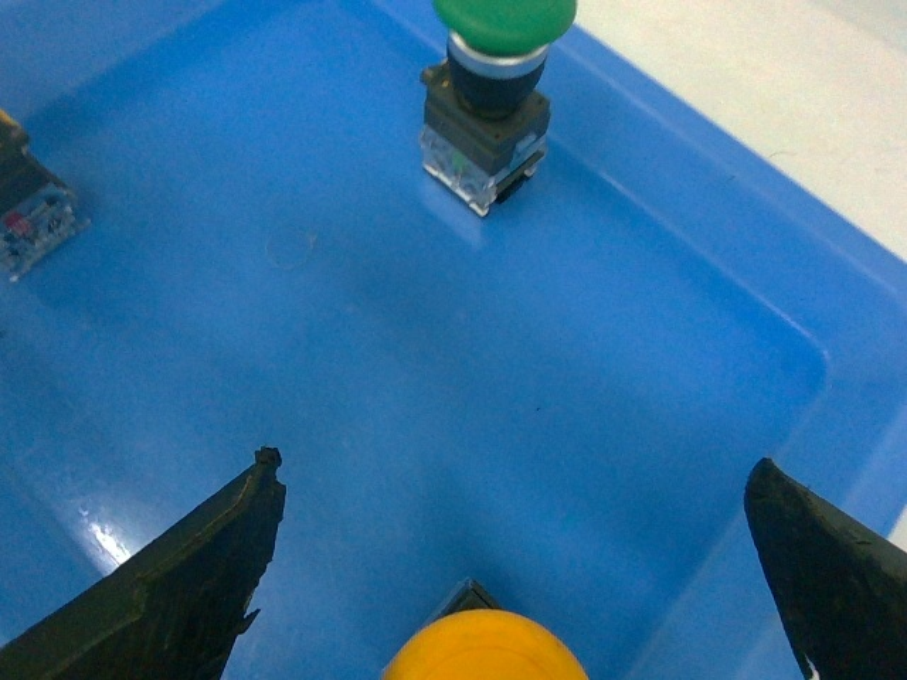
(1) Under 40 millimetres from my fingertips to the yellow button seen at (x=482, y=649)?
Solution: Yes.
